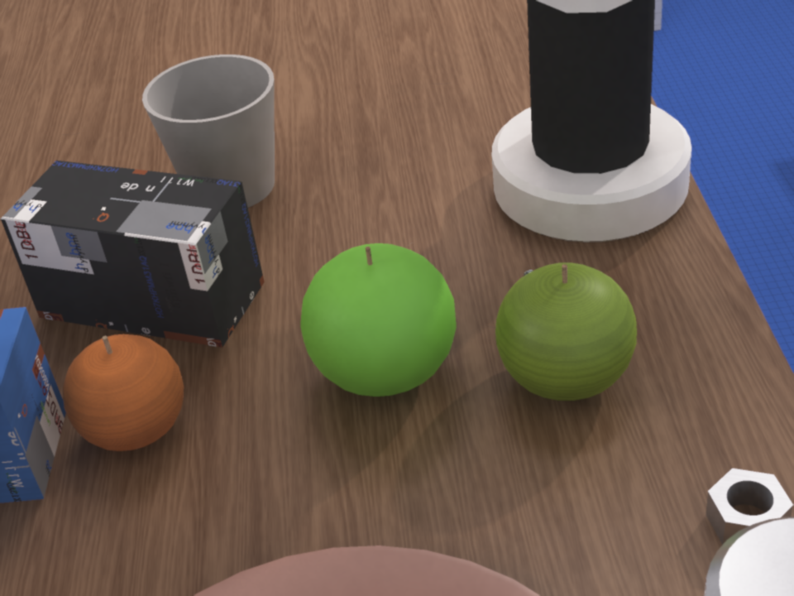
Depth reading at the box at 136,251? 64.6 centimeters
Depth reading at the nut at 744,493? 54.8 centimeters
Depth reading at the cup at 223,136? 73.2 centimeters
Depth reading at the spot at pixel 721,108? 244.3 centimeters
